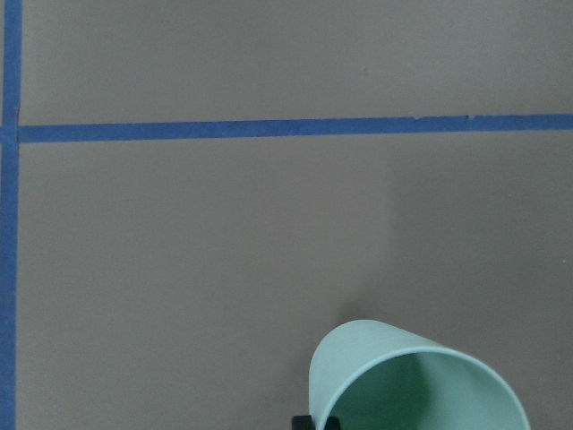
What's the range from the camera to the surface at (x=23, y=79)? Answer in m. Digits only. 0.239
Find the depth of the surface at (x=543, y=205). Answer in m. Digits only. 0.247
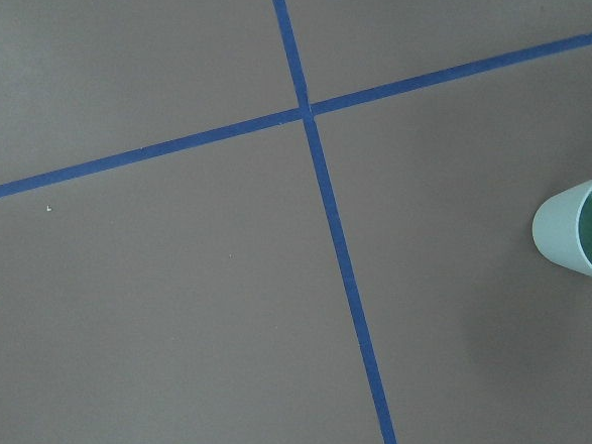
What's the range from the camera to the surface at (x=199, y=183)? Answer in m. Digits only. 0.385
Find the depth of the surface at (x=431, y=272). Answer in m. Digits only. 0.379
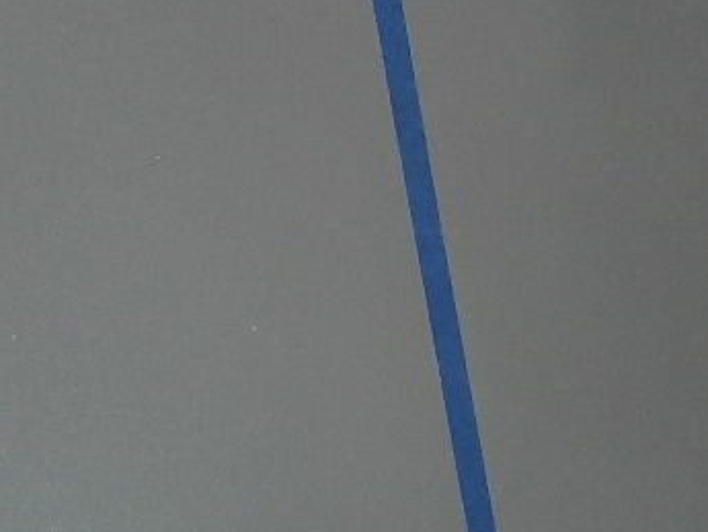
What's the range from the camera to the surface at (x=678, y=50)? Answer in m. Digits only. 0.327
Find the depth of the surface at (x=138, y=150). Answer in m. Digits only. 0.333
